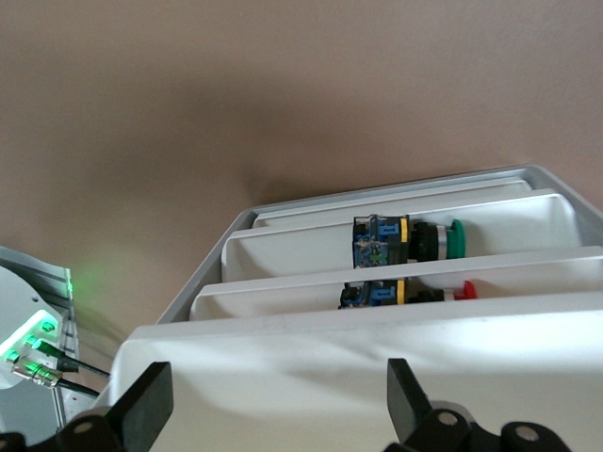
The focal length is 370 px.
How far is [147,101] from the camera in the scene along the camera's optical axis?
0.359 meters

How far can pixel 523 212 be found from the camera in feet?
0.823

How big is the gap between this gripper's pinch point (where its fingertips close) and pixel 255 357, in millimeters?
23

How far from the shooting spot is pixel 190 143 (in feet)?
1.220

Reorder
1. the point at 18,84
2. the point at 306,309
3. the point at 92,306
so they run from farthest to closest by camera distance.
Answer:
the point at 92,306, the point at 18,84, the point at 306,309

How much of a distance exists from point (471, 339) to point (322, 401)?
0.077 meters

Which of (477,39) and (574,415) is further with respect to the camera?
(477,39)

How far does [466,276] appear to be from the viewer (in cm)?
20.7

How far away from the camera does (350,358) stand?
0.565 feet

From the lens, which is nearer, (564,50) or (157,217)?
(564,50)

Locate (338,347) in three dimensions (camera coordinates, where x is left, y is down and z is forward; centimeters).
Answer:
(-1.6, 5.6, 17.2)

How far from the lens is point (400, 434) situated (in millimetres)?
127

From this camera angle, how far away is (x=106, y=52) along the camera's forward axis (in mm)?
342

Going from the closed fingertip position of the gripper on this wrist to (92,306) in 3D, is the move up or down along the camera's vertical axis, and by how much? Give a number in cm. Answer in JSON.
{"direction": "down", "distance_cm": 4.9}

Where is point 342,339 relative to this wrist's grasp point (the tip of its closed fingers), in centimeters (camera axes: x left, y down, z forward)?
(-2.8, -1.1, 0.7)

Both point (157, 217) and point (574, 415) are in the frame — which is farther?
point (157, 217)

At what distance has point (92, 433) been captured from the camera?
100 millimetres

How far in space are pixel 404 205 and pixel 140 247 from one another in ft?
1.059

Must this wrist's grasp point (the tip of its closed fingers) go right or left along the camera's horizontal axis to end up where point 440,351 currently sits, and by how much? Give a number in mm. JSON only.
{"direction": "right", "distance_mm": 72}

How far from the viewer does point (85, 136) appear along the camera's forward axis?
0.391 metres

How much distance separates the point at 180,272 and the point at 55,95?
0.235 meters

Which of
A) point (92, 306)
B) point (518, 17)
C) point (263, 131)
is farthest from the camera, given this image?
point (92, 306)

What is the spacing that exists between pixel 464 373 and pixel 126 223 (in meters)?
0.405

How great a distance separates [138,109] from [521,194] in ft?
1.152

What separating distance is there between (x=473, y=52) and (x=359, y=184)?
0.471 ft

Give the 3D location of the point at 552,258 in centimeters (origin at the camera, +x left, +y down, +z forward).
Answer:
(-13.3, 1.5, 19.5)

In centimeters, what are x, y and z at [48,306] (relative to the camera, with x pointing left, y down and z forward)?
(37.2, 11.1, 52.6)
